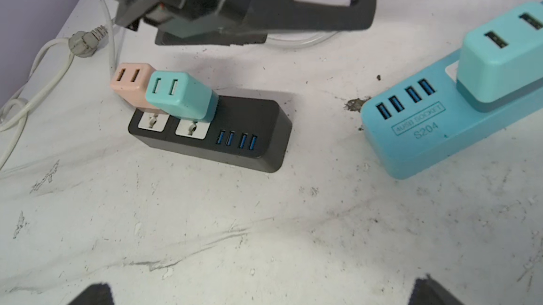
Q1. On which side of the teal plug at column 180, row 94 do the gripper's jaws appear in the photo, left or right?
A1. right

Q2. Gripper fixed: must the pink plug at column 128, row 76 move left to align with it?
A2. nope

